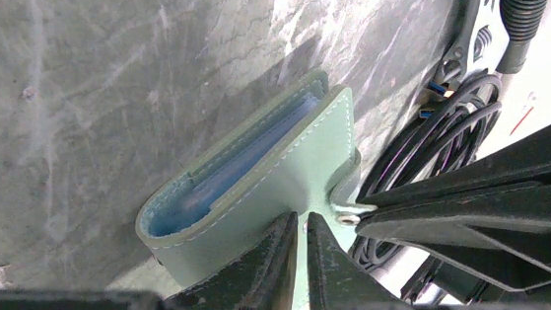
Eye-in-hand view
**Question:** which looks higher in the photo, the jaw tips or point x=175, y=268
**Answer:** The jaw tips are higher in the photo.

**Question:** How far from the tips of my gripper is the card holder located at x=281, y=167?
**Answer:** The distance separating the card holder located at x=281, y=167 from the fingertips is 3.1 centimetres.

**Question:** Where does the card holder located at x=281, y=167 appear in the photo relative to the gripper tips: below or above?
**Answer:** The card holder located at x=281, y=167 appears above the gripper tips in the photo.

